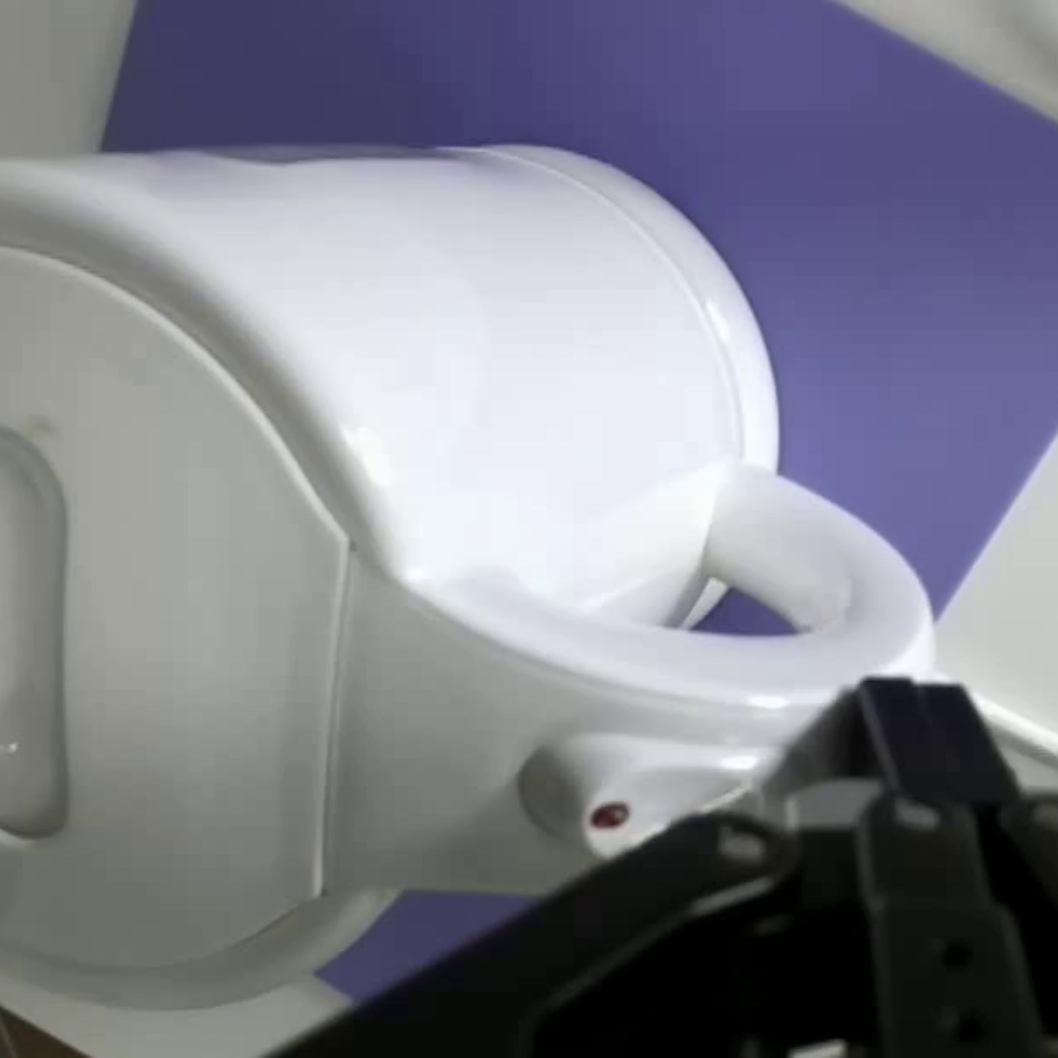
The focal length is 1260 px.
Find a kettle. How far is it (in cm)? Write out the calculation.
Location: (205, 493)
Edges: (30, 162), (470, 888)
Size in pixels = √((470 - 30)² + (888 - 162)²) = 849 px
True size ≈ 10.7 cm
Depth = focal length × true size / size in pixels = 1260 × 10.7 / 849 = 15.9 cm
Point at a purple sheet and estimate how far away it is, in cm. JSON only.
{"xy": [939, 238], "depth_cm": 29.2}
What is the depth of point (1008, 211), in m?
0.286
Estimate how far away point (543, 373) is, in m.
0.199
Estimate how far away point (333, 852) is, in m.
0.169
